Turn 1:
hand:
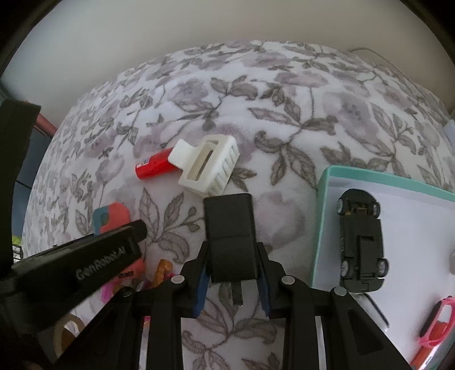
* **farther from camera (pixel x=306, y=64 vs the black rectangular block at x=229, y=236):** pixel x=306, y=64
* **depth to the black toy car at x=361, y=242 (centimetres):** 8.6
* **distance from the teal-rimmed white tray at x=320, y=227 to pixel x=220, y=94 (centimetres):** 19.1
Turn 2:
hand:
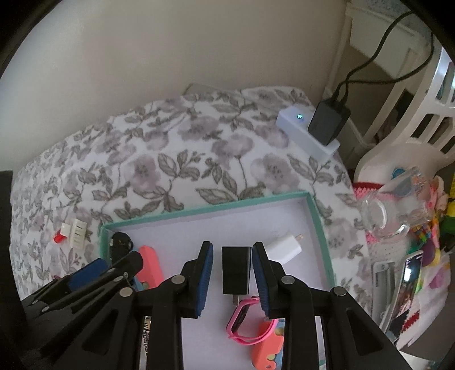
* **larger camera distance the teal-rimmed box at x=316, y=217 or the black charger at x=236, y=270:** teal-rimmed box
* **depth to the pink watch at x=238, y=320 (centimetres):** 16.4
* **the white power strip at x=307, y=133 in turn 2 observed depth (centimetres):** 24.8
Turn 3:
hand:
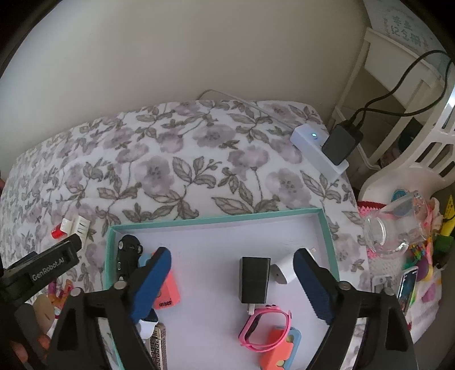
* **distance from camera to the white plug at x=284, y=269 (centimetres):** 16.8
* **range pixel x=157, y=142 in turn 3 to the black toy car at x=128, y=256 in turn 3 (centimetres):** 20.9
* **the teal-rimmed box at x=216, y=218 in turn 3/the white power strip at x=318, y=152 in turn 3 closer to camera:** teal-rimmed box
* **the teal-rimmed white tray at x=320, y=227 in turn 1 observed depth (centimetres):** 9.8
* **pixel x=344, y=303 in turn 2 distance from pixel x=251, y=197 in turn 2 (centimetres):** 19.4
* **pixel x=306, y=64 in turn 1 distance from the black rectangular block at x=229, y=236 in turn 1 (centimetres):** 26.5
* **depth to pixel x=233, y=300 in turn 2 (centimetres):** 17.6
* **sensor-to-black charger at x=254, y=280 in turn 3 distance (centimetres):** 16.6
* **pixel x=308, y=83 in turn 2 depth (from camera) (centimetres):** 36.0
